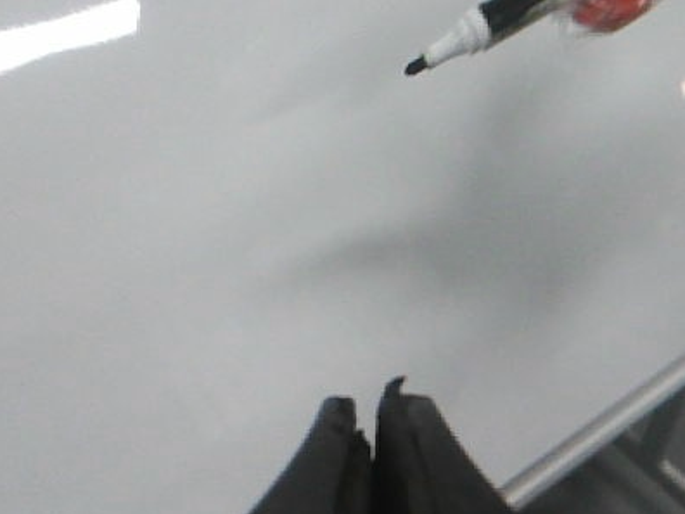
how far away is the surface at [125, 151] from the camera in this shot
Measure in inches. around 13.1 inches
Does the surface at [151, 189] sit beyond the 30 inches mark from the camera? no
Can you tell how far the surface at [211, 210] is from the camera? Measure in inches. around 13.9 inches
